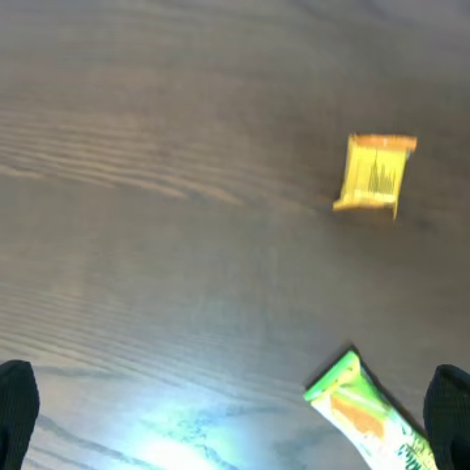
Operator: If the camera pans steadily, which direction, left or right, makes the green packet at <345, 396> drop out of view soonest?
Robot: left
Operator: Should a rope on the green packet at <345, 396> be pulled leftwards to centre it in the frame?
Robot: yes
